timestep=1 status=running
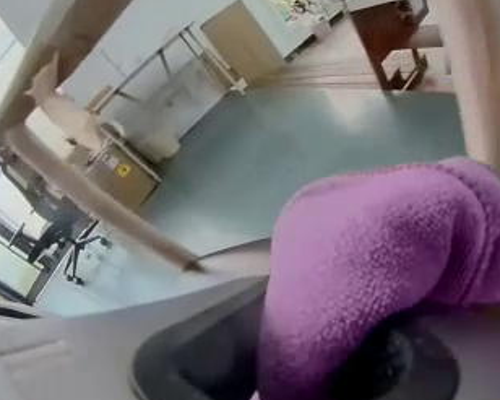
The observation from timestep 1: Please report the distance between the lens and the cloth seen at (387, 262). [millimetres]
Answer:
The camera is 58 mm from the cloth seen at (387, 262).
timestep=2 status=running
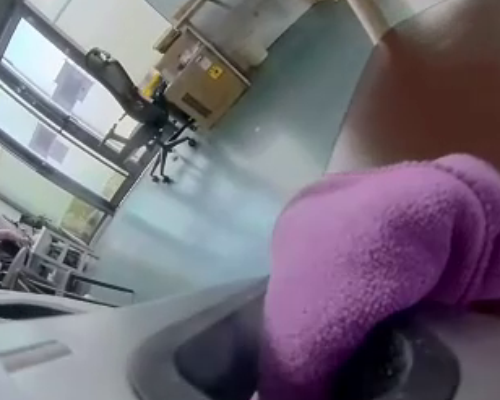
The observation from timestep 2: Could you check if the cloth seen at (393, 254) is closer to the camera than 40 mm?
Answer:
no
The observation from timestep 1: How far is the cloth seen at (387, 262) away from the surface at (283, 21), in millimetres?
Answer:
It's about 3221 mm.
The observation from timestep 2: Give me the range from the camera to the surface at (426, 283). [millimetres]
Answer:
Close to 57 mm.
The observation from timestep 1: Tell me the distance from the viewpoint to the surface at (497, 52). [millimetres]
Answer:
Looks like 54 mm.
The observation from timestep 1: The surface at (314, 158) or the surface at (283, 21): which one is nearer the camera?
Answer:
The surface at (314, 158) is nearer.
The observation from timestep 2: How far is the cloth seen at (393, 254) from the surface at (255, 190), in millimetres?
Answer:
Roughly 1080 mm.
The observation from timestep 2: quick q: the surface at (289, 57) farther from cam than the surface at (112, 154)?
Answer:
no
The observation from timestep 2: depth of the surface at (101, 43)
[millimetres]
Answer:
About 2189 mm.
